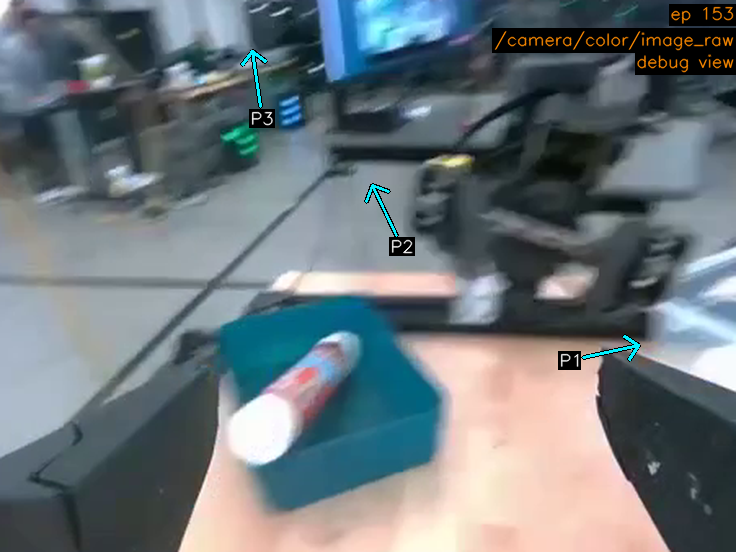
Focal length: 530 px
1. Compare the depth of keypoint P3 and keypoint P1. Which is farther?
keypoint P3
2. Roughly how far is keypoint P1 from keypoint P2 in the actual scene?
12.0 feet
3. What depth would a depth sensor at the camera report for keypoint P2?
13.7 feet
